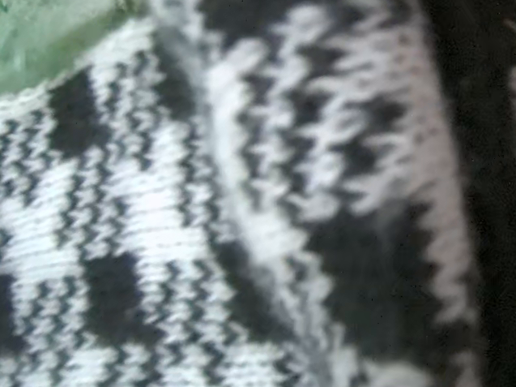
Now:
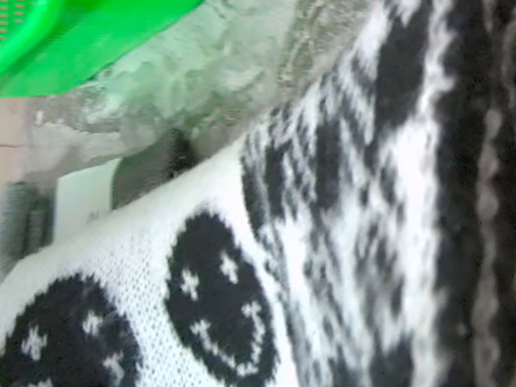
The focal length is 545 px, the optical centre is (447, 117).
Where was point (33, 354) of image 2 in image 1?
moved
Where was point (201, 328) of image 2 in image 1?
out of view
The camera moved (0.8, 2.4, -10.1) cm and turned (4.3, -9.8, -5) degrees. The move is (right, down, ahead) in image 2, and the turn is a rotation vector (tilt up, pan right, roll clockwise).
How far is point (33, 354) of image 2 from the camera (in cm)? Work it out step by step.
Match in image 1: it moved, so can't triangulate
Depth ≈ 23.0 cm
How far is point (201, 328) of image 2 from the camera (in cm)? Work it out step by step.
Match in image 1: out of view, so can't triangulate
Depth ≈ 19.7 cm
